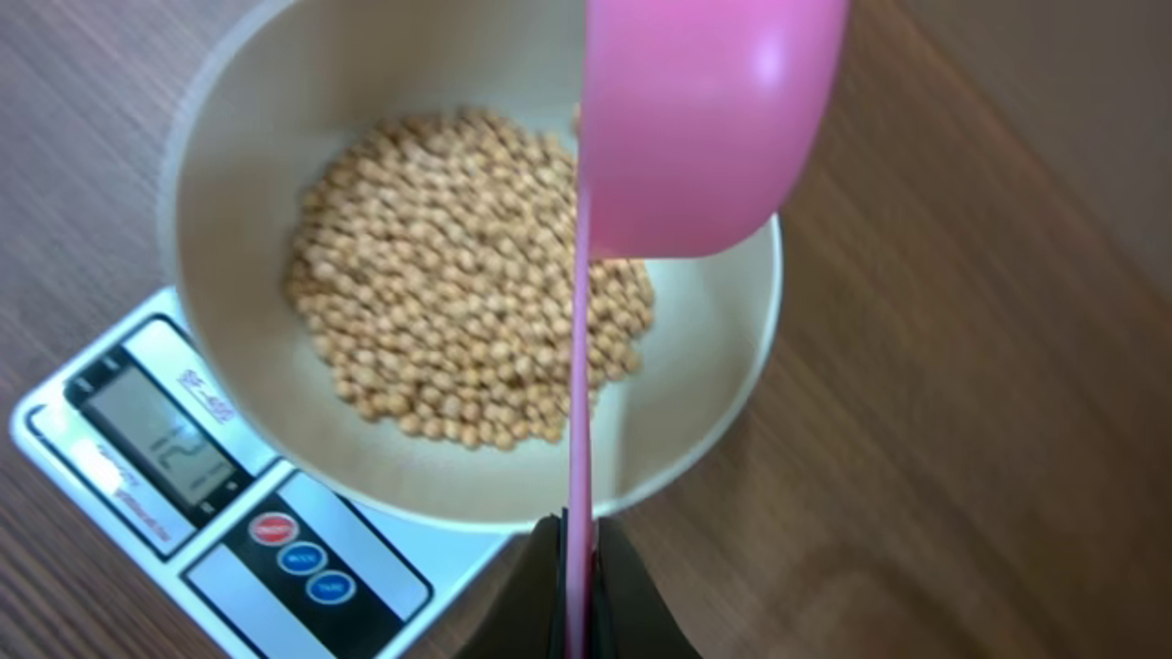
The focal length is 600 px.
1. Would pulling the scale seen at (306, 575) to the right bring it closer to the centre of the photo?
yes
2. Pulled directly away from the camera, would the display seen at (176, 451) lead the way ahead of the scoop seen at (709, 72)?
yes
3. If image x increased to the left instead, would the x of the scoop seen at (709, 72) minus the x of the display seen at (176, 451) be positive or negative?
negative
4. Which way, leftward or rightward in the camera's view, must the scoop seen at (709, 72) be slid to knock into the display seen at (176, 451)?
leftward
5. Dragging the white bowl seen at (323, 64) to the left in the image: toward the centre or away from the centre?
away from the centre
